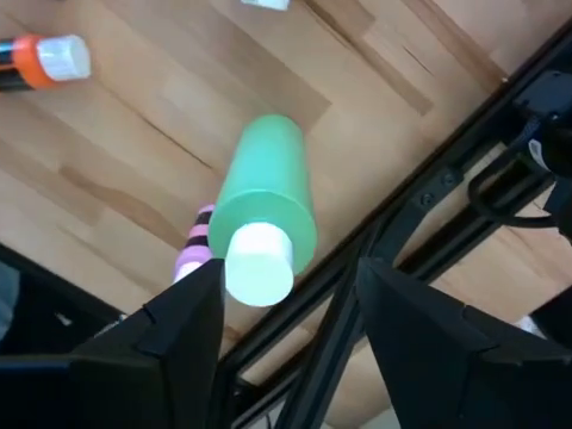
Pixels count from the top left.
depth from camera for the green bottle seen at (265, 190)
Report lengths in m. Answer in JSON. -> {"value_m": 0.161}
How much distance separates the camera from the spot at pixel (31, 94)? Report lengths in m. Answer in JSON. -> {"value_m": 0.272}
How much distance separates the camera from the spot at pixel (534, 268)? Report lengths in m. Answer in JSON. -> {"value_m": 0.338}
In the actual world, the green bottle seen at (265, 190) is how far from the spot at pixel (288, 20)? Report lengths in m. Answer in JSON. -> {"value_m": 0.145}
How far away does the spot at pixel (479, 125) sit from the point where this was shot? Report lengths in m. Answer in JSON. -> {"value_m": 0.263}
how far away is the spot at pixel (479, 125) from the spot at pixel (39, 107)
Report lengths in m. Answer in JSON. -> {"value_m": 0.314}
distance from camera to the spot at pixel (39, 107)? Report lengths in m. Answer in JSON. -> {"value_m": 0.277}
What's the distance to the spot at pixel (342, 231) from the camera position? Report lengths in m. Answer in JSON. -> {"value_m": 0.324}
